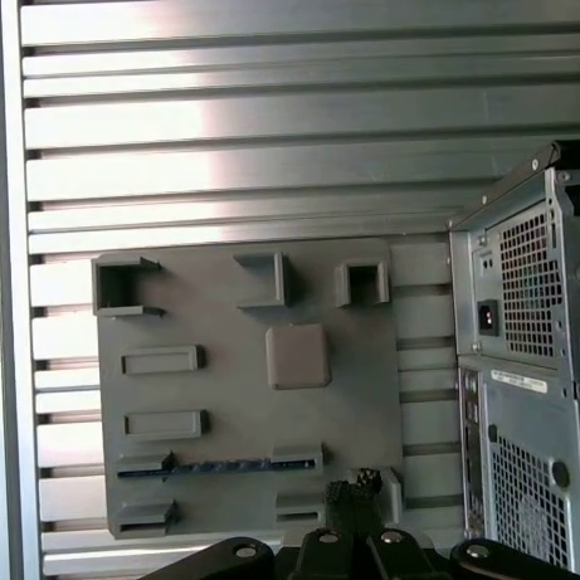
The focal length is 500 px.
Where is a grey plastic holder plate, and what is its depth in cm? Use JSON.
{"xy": [190, 364], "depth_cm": 35.5}
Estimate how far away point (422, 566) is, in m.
0.103
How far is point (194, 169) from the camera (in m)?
0.377
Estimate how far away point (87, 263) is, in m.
0.374
